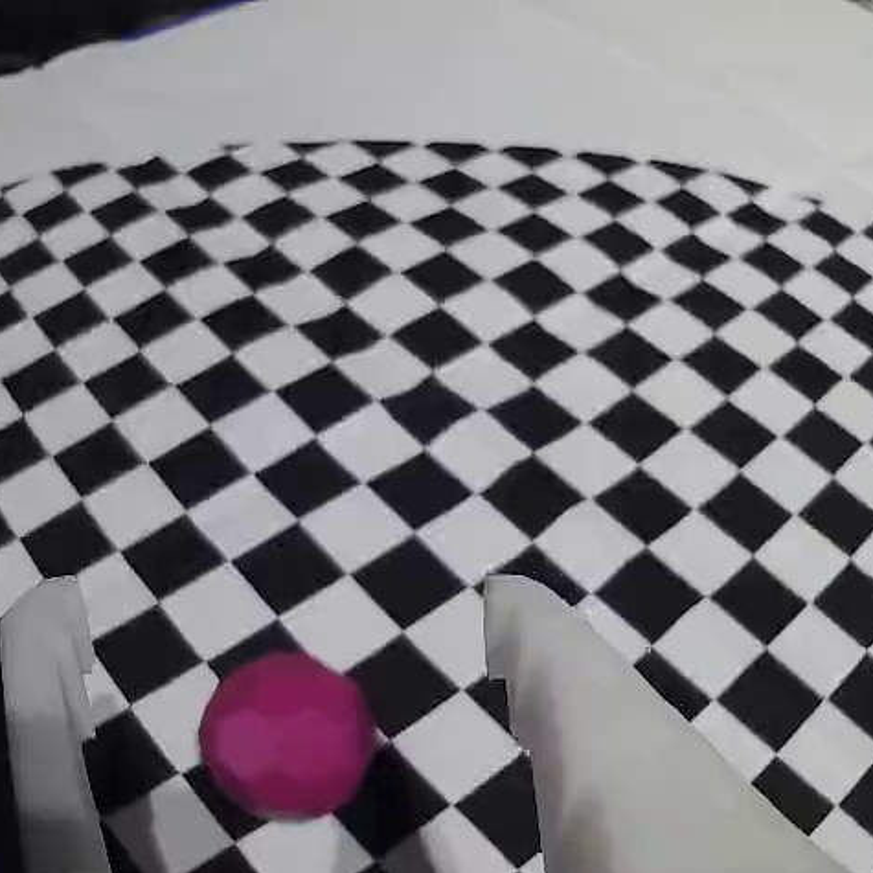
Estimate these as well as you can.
**Question:** How wide is the pink ball at (287, 734) where the fingers would close on it, in m? Roughly is fine.
**Answer:** 0.03 m

